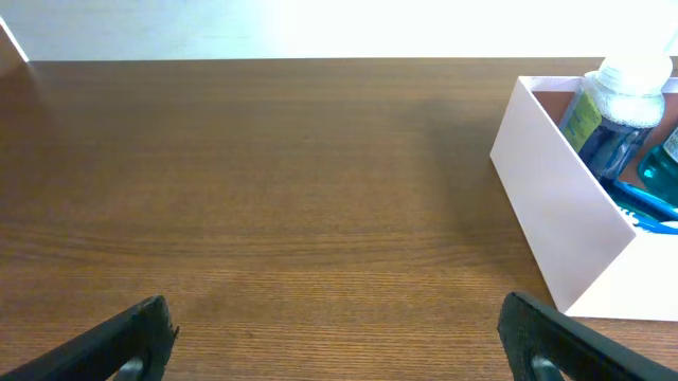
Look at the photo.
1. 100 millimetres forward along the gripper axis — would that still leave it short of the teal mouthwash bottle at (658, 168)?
yes
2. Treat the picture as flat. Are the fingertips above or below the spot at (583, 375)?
above
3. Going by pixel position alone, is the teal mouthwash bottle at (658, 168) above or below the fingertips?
above
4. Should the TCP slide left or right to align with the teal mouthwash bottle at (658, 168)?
right
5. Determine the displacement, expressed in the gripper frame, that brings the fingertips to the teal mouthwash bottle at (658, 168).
308 millimetres to the right, 53 millimetres down, 237 millimetres forward
